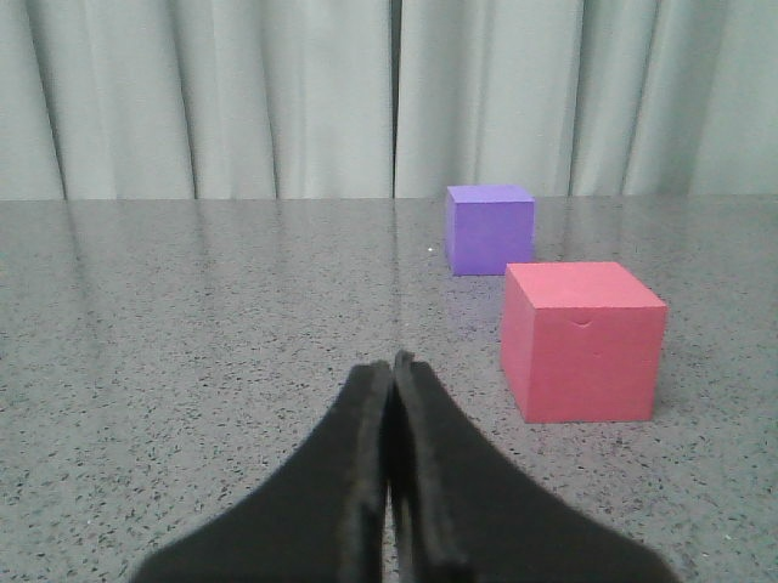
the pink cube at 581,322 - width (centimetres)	8
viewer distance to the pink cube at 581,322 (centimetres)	27
